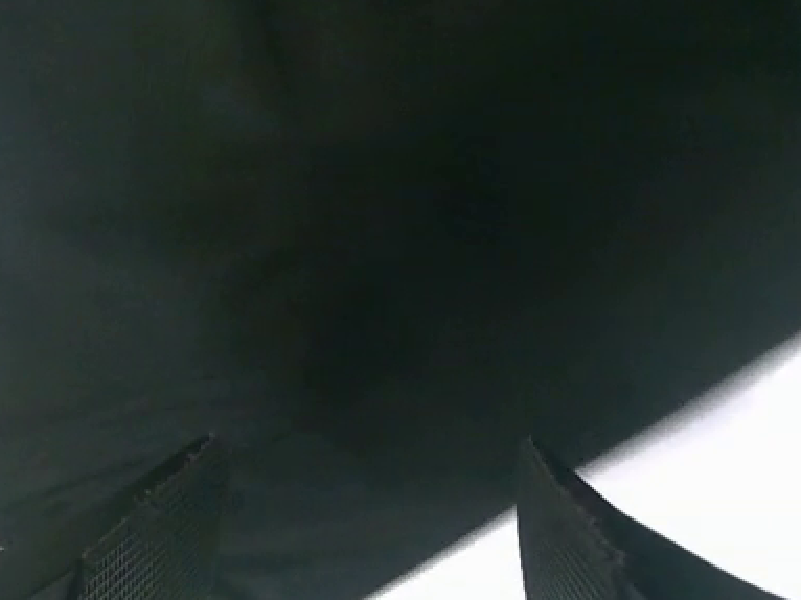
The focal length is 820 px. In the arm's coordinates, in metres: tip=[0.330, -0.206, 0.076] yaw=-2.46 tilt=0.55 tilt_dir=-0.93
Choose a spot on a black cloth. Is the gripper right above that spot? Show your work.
Black cloth: pixel (369, 166)
Spot straight below the gripper: (370, 343)
Gap right in the picture ≈ 0.000 m
Gap up in the picture ≈ 0.044 m
Picture right, in the arm's axes = (cos(yaw), sin(yaw)) = (cos(-2.46), sin(-2.46)) = (-0.777, -0.630)
Picture up, in the arm's axes = (-sin(yaw), cos(yaw)) = (0.630, -0.777)
Move = gap right × picture right + gap up × picture up = 0.000 × (-0.777, -0.630) + 0.044 × (0.630, -0.777) = (0.028, -0.034) m
Goal = tip + move = (0.330, -0.206) + (0.028, -0.034) = (0.358, -0.240) m
Length of the move = √(0.028² + (-0.034)²) = 0.044 m
Lined up (within 0.02 m)? 0.044 ≥ 0.02, so no
